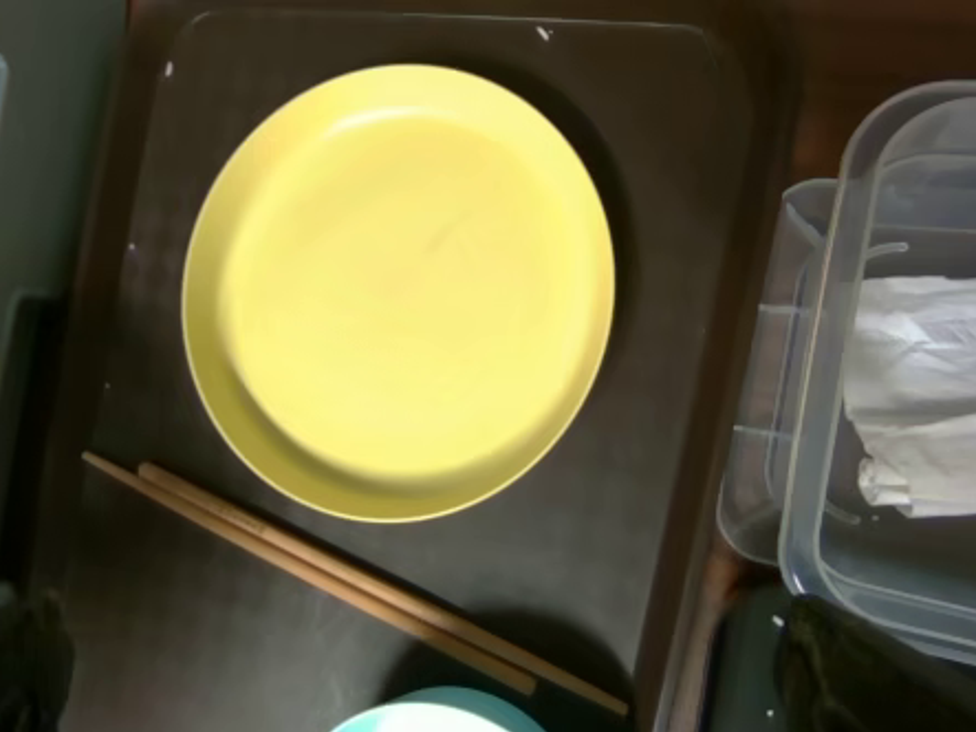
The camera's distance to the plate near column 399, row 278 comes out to 12.1in.
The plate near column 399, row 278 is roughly 7.4in across.
